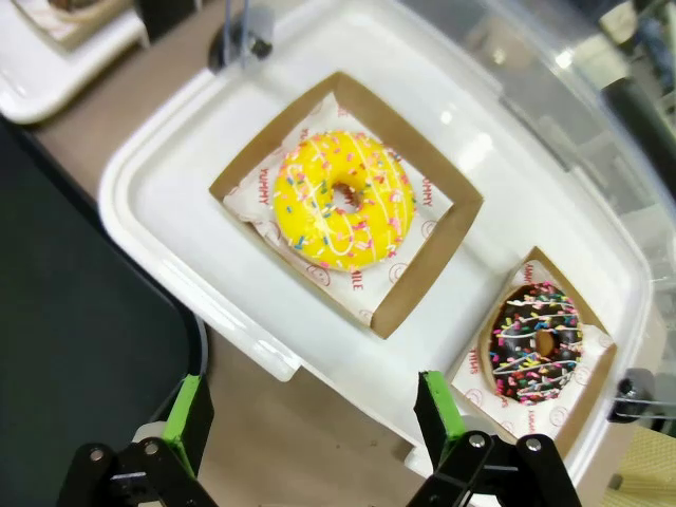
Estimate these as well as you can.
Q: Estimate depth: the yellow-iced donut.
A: 249mm.
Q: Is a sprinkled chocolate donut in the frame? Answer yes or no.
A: Yes.
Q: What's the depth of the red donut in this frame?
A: Not found.
